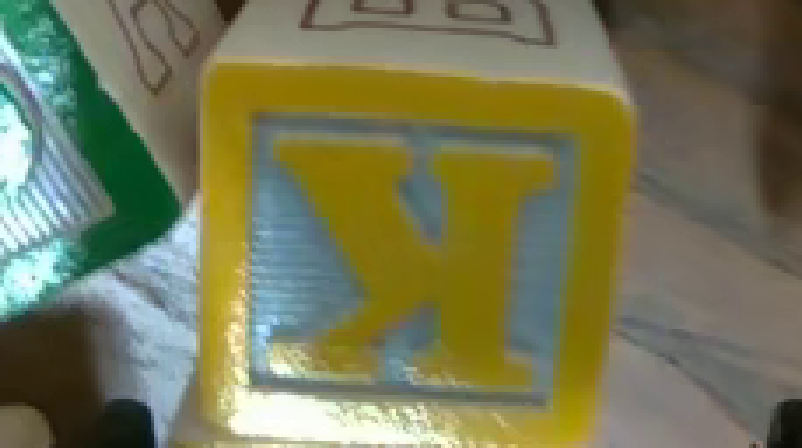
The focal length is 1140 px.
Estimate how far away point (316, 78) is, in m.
0.077
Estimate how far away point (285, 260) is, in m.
0.081
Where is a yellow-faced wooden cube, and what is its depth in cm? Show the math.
Position in the image: (415, 96)
Endpoints: (205, 195), (621, 219)
Size in pixels = sqrt((621 - 205)**2 + (219 - 195)**2) = 417 px
True size ~ 2.9 cm
Depth = focal length * true size / size in pixels = 1140 * 2.9 / 417 = 7.9 cm
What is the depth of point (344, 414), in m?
0.085
